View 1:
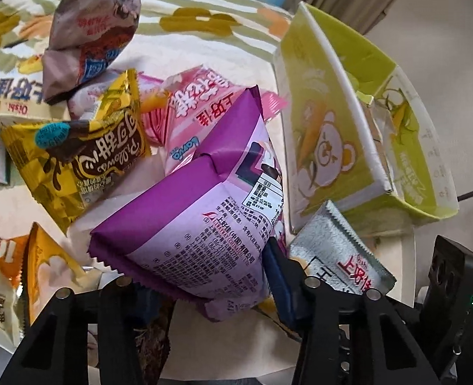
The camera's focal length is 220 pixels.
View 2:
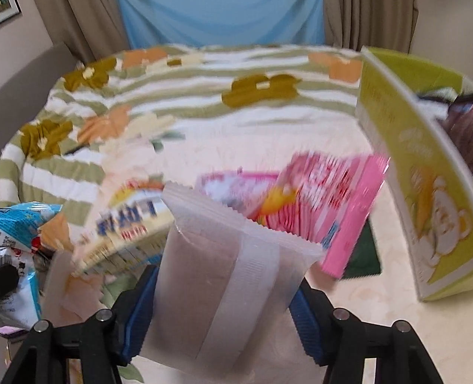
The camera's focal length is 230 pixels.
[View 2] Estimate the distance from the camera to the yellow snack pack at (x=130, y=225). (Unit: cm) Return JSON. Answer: {"value_cm": 16.2}
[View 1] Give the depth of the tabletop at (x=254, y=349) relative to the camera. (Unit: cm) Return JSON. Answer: {"value_cm": 18.2}
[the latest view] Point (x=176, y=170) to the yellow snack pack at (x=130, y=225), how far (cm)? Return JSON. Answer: {"value_cm": 13.2}
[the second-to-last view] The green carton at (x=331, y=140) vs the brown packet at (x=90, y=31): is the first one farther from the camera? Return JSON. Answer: {"value": true}
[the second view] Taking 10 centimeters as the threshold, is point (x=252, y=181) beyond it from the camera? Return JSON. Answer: {"value": true}
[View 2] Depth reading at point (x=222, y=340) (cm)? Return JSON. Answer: {"value_cm": 9.6}
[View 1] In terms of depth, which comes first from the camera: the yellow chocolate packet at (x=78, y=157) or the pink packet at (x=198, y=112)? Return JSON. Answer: {"value": "yellow chocolate packet"}
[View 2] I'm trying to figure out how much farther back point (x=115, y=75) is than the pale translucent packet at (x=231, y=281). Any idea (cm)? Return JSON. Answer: {"value_cm": 79.9}
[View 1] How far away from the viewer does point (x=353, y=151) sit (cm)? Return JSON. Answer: {"value_cm": 15.1}
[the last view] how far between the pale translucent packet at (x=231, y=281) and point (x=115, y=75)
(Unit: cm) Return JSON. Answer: {"value_cm": 116.1}
